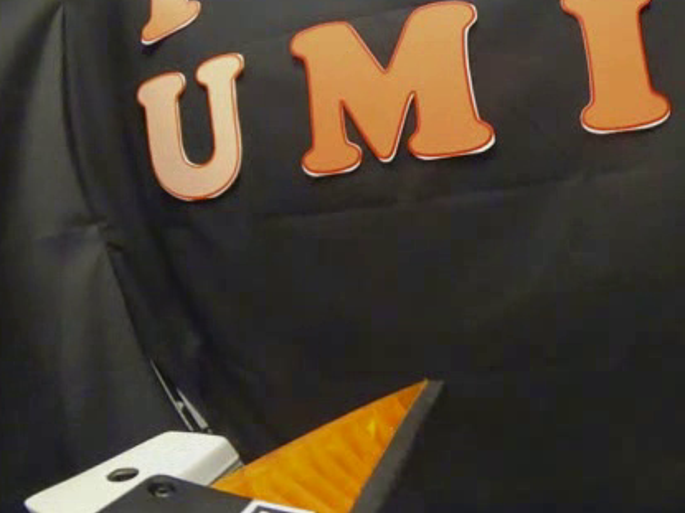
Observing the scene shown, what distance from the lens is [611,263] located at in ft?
2.966

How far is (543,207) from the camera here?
93.8 cm

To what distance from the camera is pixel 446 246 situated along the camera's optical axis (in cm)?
101.2

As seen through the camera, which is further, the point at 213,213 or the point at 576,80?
the point at 213,213

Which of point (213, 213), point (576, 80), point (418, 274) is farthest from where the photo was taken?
point (213, 213)

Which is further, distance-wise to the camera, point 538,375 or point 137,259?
point 137,259

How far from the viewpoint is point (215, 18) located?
1148 millimetres

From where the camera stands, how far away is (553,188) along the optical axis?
925mm

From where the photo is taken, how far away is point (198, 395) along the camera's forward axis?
1.399m

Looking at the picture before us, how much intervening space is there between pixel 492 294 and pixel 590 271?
7.57 inches

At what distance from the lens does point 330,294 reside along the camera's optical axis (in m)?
1.136

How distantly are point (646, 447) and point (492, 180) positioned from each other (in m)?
0.731

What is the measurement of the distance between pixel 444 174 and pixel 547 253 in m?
0.256

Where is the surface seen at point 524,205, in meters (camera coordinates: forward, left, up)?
(0.950, -0.333, 0.107)

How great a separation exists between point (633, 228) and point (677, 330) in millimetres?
254

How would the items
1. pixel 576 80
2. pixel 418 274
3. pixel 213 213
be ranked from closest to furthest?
pixel 576 80 → pixel 418 274 → pixel 213 213

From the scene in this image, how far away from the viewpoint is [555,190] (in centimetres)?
92.5

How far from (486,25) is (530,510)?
1252 millimetres

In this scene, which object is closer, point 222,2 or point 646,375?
point 646,375

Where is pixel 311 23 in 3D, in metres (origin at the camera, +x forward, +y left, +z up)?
(1.053, 0.100, 0.541)

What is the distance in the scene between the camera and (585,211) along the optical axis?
35.83 inches

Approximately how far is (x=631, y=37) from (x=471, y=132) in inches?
14.93

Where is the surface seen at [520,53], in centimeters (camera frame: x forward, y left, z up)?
(90.4, -31.6, 43.7)
